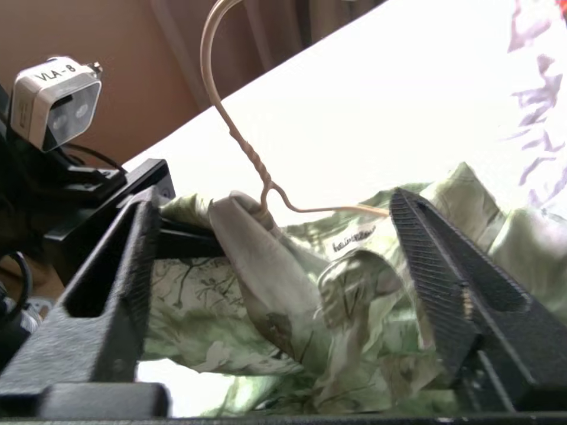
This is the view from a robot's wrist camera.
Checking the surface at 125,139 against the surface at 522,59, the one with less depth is the surface at 522,59.
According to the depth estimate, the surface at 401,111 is 69.9 centimeters from the camera.
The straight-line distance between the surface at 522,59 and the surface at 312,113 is 37.3 centimeters.
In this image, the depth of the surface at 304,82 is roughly 79.1 centimeters.
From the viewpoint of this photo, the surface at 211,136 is 75.0 centimeters away.
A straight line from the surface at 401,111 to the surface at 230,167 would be 32.3 centimeters long.
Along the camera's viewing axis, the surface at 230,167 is 69.5 centimeters out.
